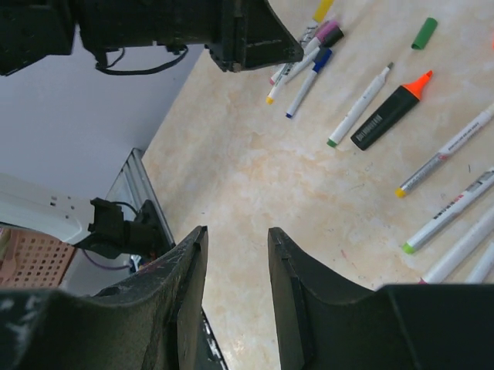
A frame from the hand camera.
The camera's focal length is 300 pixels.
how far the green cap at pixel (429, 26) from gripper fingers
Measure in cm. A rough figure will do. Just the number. 32
